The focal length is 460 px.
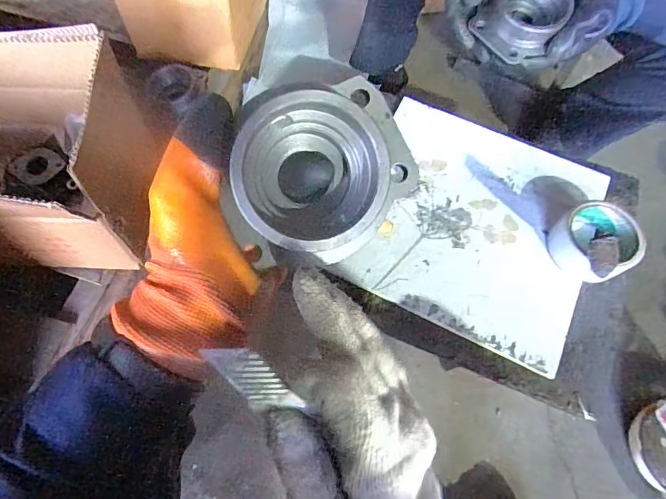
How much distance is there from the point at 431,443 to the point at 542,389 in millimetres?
375

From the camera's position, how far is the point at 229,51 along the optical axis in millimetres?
808

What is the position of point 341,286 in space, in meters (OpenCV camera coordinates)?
(0.009, 0.045, 0.561)

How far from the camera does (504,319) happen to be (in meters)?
0.564

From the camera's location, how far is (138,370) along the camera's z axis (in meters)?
0.235

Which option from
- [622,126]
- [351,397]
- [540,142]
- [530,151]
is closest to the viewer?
[351,397]

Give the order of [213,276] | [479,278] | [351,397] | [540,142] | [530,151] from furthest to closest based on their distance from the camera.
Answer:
[540,142] > [530,151] > [479,278] > [213,276] > [351,397]

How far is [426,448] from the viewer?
0.214 metres

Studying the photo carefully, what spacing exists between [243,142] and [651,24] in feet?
2.006

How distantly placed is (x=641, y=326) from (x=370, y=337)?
863 millimetres

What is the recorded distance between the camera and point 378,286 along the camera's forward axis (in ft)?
1.853

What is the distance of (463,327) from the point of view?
55.4cm

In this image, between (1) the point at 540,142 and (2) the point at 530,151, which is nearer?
(2) the point at 530,151

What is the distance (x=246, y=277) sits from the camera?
0.802ft

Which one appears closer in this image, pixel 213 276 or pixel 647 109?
pixel 213 276

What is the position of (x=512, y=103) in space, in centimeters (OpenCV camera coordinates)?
(37.5, -30.7, 100.2)

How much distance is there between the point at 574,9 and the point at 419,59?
580 millimetres

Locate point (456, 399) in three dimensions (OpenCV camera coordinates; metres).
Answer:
(0.206, 0.253, 0.796)

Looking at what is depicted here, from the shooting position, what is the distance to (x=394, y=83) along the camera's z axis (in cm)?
98.8

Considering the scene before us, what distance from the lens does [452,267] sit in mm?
583

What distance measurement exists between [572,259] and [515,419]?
346 millimetres

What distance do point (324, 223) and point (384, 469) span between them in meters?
0.132
